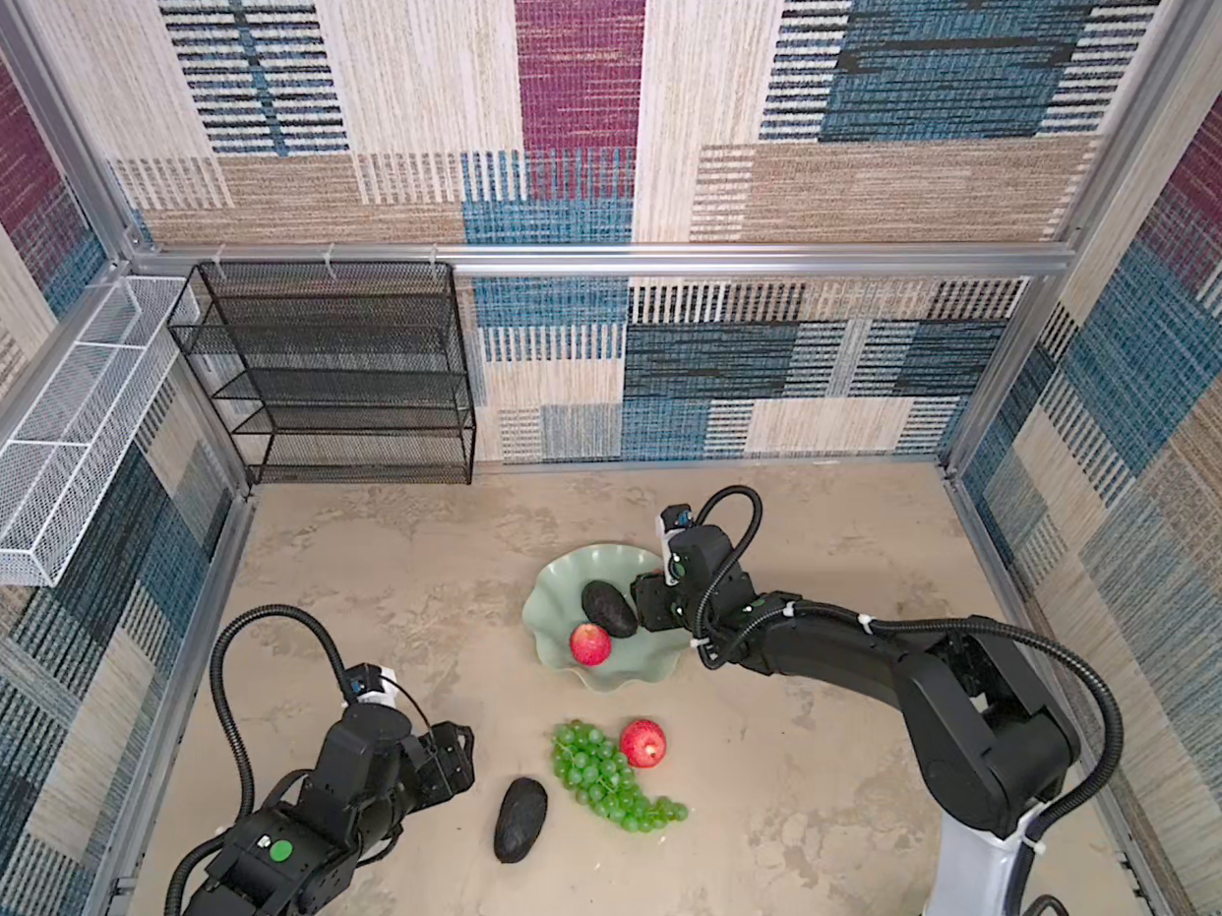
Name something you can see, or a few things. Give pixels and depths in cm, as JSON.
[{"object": "red apple near grapes", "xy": [643, 743], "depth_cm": 87.8}, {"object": "black wire shelf rack", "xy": [318, 373], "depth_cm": 112.2}]
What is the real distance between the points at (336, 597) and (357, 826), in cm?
52.8
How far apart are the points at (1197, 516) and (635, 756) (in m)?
0.655
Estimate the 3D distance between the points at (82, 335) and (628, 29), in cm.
68.0
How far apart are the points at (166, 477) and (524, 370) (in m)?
0.536
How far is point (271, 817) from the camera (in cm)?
56.0
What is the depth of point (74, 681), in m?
0.855
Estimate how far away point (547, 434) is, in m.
1.229
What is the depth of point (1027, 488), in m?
1.088
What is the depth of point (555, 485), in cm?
121.8
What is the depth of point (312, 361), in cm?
111.0
